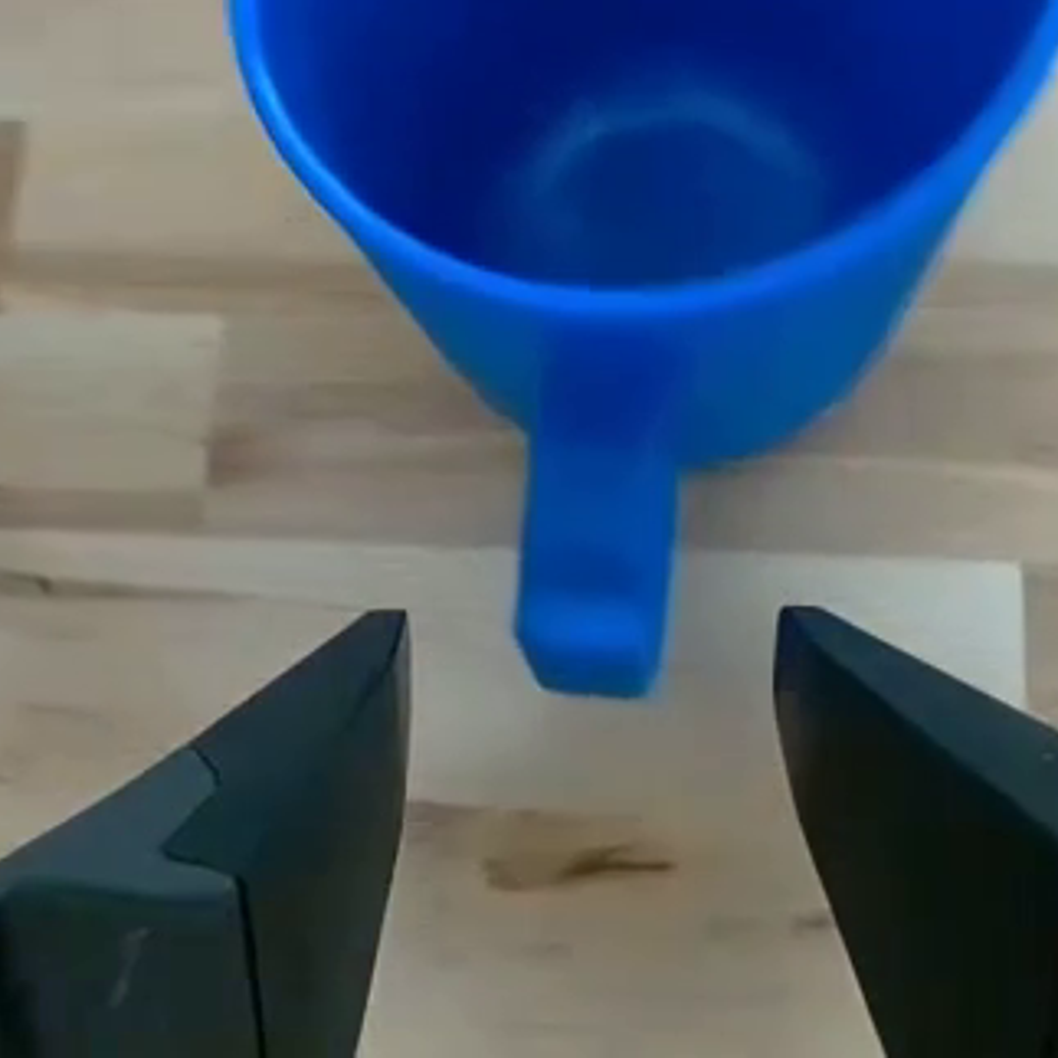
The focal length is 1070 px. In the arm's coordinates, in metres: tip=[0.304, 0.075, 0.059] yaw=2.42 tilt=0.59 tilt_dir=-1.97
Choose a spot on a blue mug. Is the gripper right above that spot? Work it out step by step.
Blue mug: pixel (640, 96)
Spot straight below the gripper: (622, 657)
Gap right in the image ≈ -0.001 m
Gap up in the image ≈ 0.102 m
Image right, in the arm's axes = (cos(yaw), sin(yaw)) = (cos(2.42), sin(2.42)) = (-0.751, 0.661)
Image up, in the arm's axes = (-sin(yaw), cos(yaw)) = (-0.661, -0.751)
Move = gap right * image right + gap up * image up = -0.001 * (-0.751, 0.661) + 0.102 * (-0.661, -0.751) = (-0.067, -0.077) m
Goal = tip + move = (0.304, 0.075) + (-0.067, -0.077) = (0.237, -0.002) m
Distance to move = sqrt((-0.067)^2 + (-0.077)^2) = 0.102 m
Lined up (within 0.02 m)? 0.102 >= 0.02, so no
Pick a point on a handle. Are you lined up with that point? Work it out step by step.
Handle: pixel (604, 479)
Spot straight below the gripper: (622, 657)
Gap right in the image ≈ -0.002 m
Gap up in the image ≈ 0.020 m
Image right, in the arm's axes = (cos(yaw), sin(yaw)) = (cos(2.42), sin(2.42)) = (-0.751, 0.661)
Image up, in the arm's axes = (-sin(yaw), cos(yaw)) = (-0.661, -0.751)
Move = gap right * image right + gap up * image up = -0.002 * (-0.751, 0.661) + 0.020 * (-0.661, -0.751) = (-0.012, -0.016) m
Goal = tip + move = (0.304, 0.075) + (-0.012, -0.016) = (0.292, 0.059) m
Distance to move = sqrt((-0.012)^2 + (-0.016)^2) = 0.02000 m
Lined up (within 0.02 m)? 0.02000 >= 0.02, so no
